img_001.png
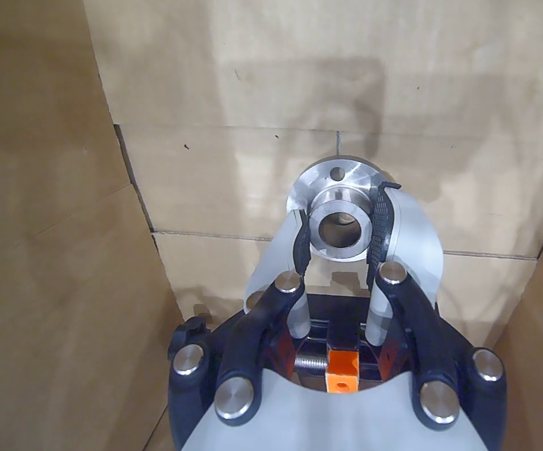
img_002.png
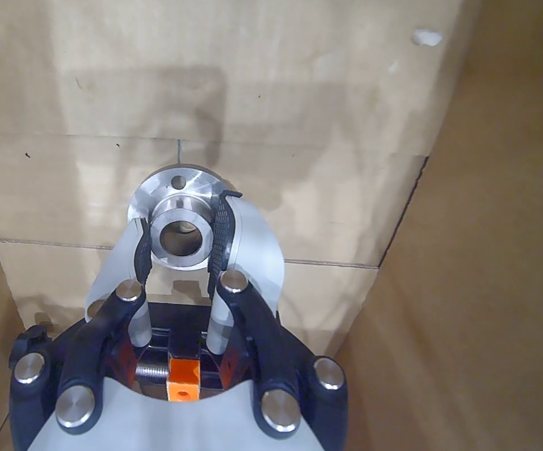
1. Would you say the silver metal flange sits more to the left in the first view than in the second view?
No.
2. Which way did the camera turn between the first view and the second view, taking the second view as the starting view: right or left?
Left.
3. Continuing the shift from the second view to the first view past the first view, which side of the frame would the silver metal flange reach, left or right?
Right.
